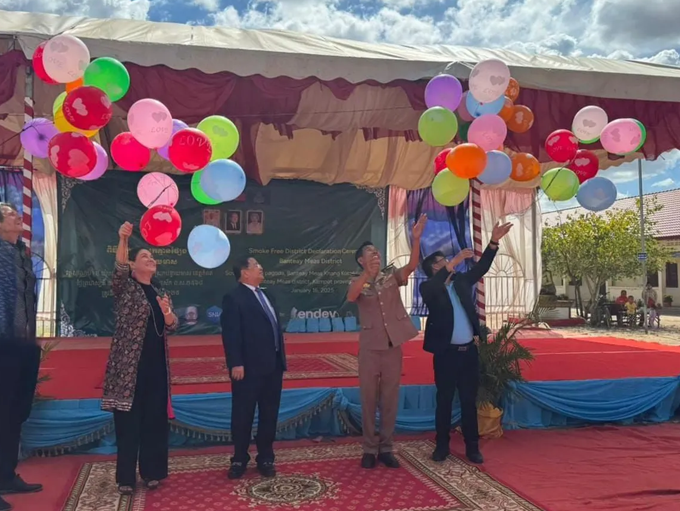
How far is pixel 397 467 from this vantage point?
12.1 feet

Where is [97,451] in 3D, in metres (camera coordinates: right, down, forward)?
(-1.63, 1.32, 3.92)

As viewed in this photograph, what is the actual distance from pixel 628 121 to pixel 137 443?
384 centimetres

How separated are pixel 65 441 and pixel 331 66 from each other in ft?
10.2

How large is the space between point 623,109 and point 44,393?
17.3 ft

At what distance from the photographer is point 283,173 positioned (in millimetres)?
8762

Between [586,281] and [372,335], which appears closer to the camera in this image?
[372,335]

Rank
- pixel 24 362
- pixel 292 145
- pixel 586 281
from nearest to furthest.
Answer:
1. pixel 24 362
2. pixel 292 145
3. pixel 586 281

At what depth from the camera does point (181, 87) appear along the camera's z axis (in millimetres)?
4260

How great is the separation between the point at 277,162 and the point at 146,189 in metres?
4.49

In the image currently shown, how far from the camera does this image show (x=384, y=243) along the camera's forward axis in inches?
374

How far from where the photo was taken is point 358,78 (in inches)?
168

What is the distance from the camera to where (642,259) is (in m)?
12.3

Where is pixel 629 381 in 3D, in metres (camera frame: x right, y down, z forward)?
(2.38, 1.04, 4.99)

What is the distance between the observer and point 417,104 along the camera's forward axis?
4778 millimetres

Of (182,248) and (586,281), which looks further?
(586,281)

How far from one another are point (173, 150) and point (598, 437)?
3.74 meters

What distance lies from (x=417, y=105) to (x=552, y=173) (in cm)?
118

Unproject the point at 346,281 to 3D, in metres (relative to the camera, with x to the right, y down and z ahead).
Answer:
(0.09, 0.41, 9.37)

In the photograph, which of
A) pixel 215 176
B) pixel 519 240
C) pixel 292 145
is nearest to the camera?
pixel 215 176

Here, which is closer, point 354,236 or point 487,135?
point 487,135

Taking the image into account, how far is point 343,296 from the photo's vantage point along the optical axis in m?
9.41

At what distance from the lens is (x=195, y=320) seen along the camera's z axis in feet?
28.7
